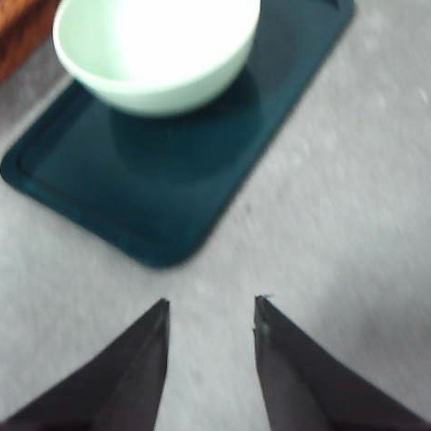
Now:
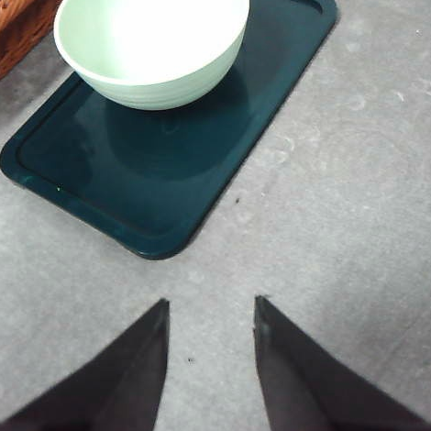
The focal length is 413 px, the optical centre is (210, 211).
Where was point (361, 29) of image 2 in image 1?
[381, 25]
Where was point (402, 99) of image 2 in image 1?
[425, 98]
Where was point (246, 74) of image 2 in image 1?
[257, 75]
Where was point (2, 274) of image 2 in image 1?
[2, 287]
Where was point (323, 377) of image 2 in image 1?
on the gripper
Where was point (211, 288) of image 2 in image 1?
[220, 302]
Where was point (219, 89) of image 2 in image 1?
[228, 89]
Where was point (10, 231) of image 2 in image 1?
[11, 241]
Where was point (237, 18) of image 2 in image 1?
[246, 19]
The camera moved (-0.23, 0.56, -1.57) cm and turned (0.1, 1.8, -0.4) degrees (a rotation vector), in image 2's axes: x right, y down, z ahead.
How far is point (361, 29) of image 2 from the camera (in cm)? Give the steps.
In image 1: (381, 25)
Lens distortion: small
Without the rotation = (381, 25) rotated by (-0.1, -1.8, 0.4) degrees = (367, 29)
Shift in x = 367 - 361 = 6 px, too small to triangulate
Estimated depth ≈ 33.9 cm
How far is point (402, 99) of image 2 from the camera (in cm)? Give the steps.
In image 1: (425, 98)
Lens distortion: small
Without the rotation = (425, 98) rotated by (-0.1, -1.8, 0.4) degrees = (409, 102)
Shift in x = 409 - 402 = 7 px, too small to triangulate
Estimated depth ≈ 30.5 cm
